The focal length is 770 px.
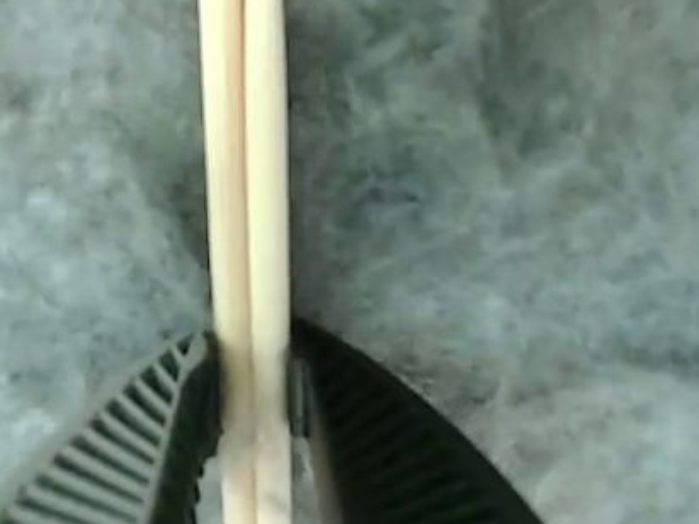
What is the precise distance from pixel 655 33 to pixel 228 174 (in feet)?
0.207

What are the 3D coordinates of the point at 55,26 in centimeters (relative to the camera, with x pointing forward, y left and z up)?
(10.9, 4.2, 3.4)

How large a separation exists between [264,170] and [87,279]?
37mm

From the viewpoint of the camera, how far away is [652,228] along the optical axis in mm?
121

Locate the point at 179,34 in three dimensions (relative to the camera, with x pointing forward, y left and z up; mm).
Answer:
(110, 25, 33)

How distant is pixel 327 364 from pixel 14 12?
0.068 meters

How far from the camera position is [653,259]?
0.123 meters

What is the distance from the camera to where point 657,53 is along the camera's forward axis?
0.358ft

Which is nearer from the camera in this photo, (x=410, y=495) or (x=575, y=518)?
(x=410, y=495)

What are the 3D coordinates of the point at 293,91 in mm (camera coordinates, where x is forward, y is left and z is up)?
(113, 8, 25)

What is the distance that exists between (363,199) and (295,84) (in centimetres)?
2.1

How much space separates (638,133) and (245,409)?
7.3cm

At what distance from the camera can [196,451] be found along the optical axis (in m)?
0.106

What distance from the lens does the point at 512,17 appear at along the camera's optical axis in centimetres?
10.8

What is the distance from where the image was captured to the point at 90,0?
0.352ft

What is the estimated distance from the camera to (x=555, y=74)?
11.1cm

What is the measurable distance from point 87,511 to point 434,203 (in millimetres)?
66

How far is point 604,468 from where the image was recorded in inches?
5.42

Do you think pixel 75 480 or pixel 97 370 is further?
pixel 97 370

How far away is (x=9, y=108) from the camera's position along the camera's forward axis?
0.371ft

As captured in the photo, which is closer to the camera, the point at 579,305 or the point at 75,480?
the point at 75,480
